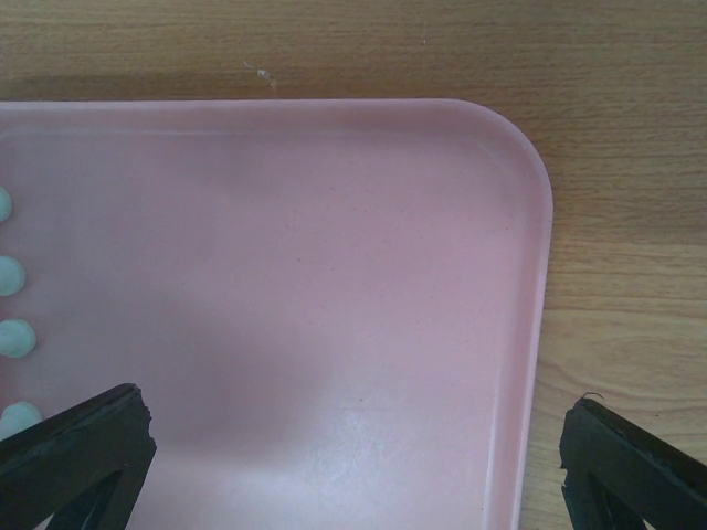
<question>Tell me: the point at (346, 63) or the point at (207, 368), which is nearer the camera?
(A) the point at (207, 368) (B) the point at (346, 63)</question>
<answer>(B)</answer>
<question>The point at (578, 184) — depth?
(A) 241mm (B) 418mm (C) 80mm (D) 138mm</question>
<answer>(D)</answer>
<question>The point at (425, 166): more than 70mm from the lens or not?
(A) Yes (B) No</question>
<answer>(A)</answer>
<question>What's the range from the camera to the point at (419, 84)?
(A) 199mm (B) 140mm (C) 284mm (D) 98mm</question>
<answer>(B)</answer>
<question>how about the point at (675, 326), is it farther than 340mm from the camera
(A) No (B) Yes</question>
<answer>(A)</answer>
<question>The point at (207, 368) from the point at (346, 63), distance?
(A) 123mm (B) 60mm</question>
<answer>(A)</answer>
<question>Say the depth of the point at (486, 379).
(A) 153mm (B) 16mm (C) 33mm (D) 72mm</question>
<answer>(A)</answer>
